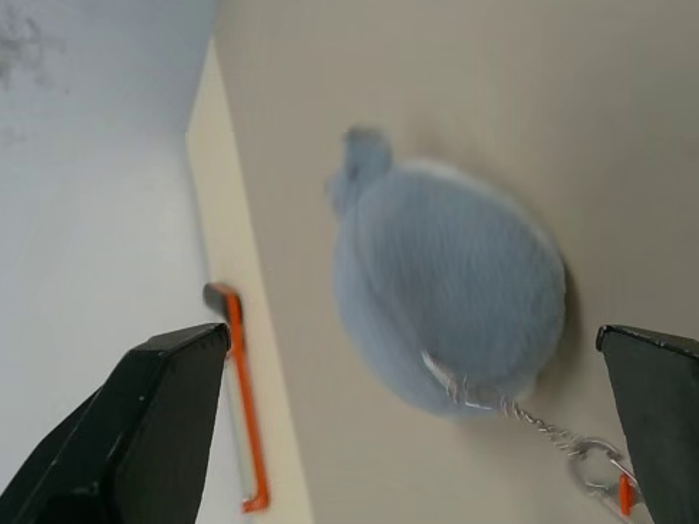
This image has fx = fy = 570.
Input: What's the depth of the spot at pixel column 62, row 75 in this frame in millimeters? Format: JSON
Output: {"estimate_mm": 667}
Input: Depth ordering question: the spot at pixel column 520, row 303 in front of the spot at pixel column 187, row 485 relative to the camera? Format: JSON
Output: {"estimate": false}
Input: Report the point-to-point distance between the grey tag at column 448, row 295 and the spot at pixel column 62, row 75. In millimeters, please. Format: JSON
Output: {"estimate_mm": 659}
Input: Which one is farther, camera-wise: the spot at pixel column 88, row 460 or the grey tag at column 448, row 295? Format: JSON
Output: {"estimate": "grey tag at column 448, row 295"}
Input: What's the depth to the spot at pixel column 224, row 282 in millimeters? Format: JSON
Output: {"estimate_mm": 630}
Input: Compare the depth of the spot at pixel column 521, row 221 and the spot at pixel column 247, row 203; which is closer to the camera? Format: JSON
Output: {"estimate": "spot at pixel column 521, row 221"}
